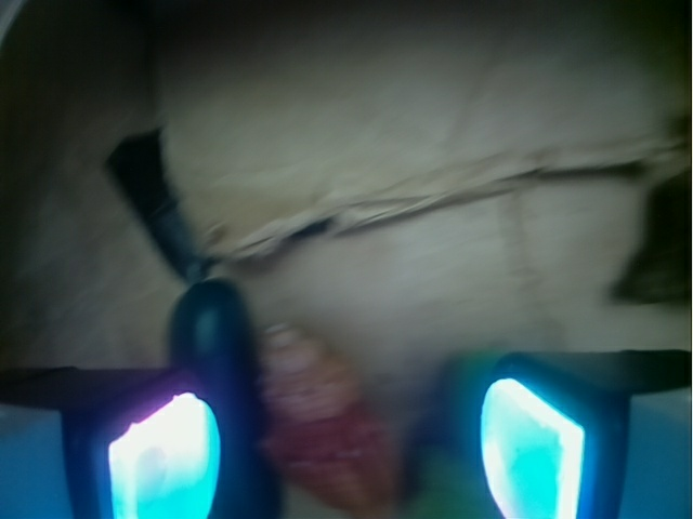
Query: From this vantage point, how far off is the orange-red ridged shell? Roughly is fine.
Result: 85mm.
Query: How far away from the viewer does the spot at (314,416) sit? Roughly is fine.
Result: 86mm.
